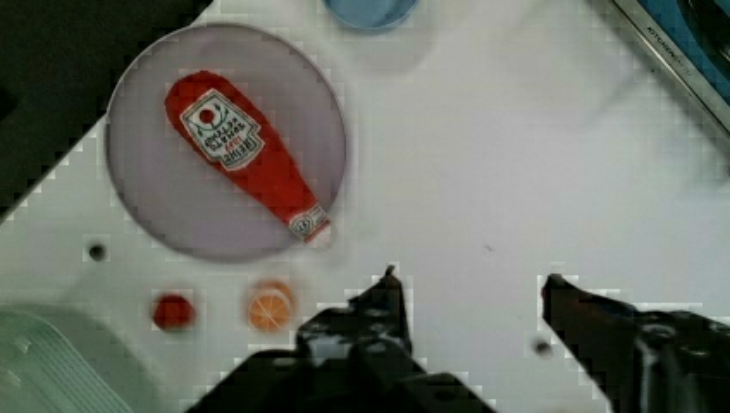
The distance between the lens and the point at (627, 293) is 56 cm.
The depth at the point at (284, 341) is 56 cm.
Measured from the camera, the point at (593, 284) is 56 cm away.
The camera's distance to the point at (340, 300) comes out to 56 cm.
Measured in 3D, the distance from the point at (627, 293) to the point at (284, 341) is 36 cm.
